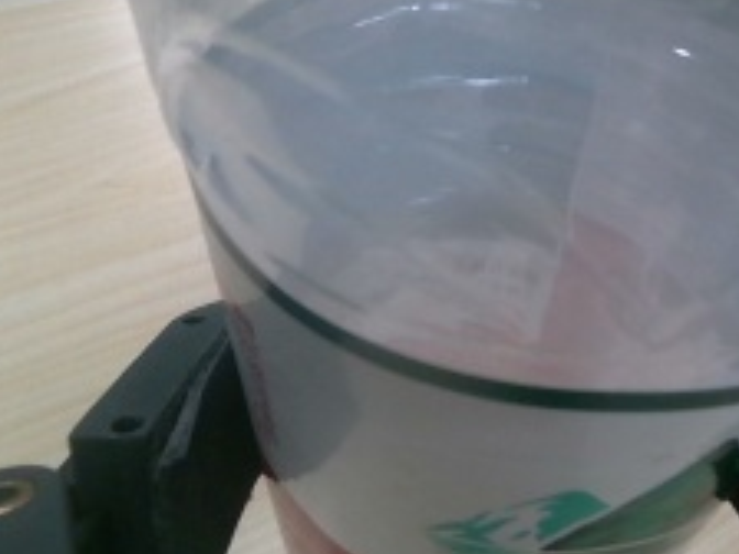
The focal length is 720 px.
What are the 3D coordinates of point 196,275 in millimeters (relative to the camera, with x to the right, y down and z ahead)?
(-54, 0, 228)

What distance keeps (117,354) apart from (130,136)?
0.357 ft

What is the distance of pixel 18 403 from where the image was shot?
195mm

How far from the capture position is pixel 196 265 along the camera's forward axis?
0.758ft

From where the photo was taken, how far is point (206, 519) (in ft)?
0.256

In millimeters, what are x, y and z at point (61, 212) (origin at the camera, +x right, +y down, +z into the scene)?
(-105, -22, 250)

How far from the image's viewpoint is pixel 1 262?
0.764 ft

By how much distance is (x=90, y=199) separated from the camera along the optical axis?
25.5 centimetres

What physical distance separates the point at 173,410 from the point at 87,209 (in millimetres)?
195

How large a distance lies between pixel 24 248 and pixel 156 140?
68 mm

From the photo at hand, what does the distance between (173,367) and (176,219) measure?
17.3 cm

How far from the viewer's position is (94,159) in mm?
271

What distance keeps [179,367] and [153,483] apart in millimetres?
16

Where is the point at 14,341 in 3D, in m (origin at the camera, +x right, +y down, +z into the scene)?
(-0.102, 0.019, 0.210)

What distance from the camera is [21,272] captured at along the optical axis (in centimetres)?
23.0

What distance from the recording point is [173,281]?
226 millimetres

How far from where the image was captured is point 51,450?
185mm
